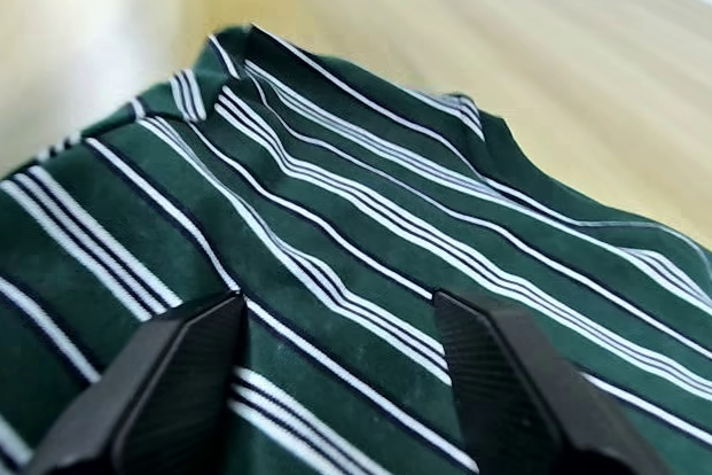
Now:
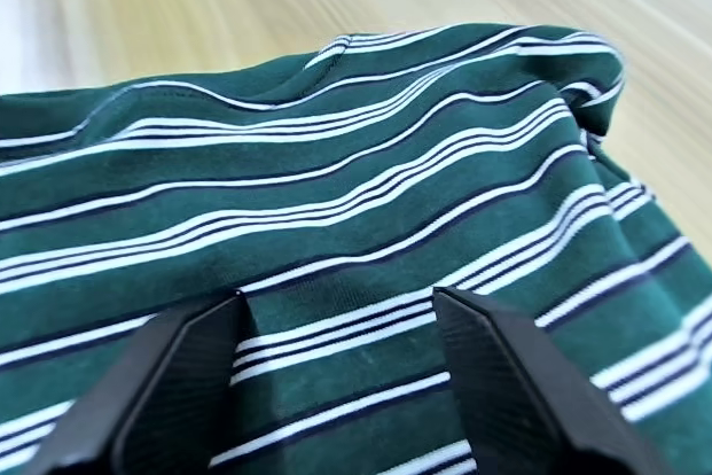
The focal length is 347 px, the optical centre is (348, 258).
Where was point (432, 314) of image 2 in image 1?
moved
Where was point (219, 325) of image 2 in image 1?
on the gripper
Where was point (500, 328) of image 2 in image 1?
on the gripper
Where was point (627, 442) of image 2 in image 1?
on the gripper
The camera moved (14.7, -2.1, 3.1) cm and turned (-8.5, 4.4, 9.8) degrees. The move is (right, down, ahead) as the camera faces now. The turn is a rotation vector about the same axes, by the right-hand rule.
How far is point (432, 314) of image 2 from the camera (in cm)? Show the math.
Match in image 1: it moved, so can't triangulate
Estimated depth ≈ 9.9 cm
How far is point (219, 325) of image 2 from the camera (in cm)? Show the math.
Match in image 1: it moves with the camera, so can't triangulate
Estimated depth ≈ 8.4 cm
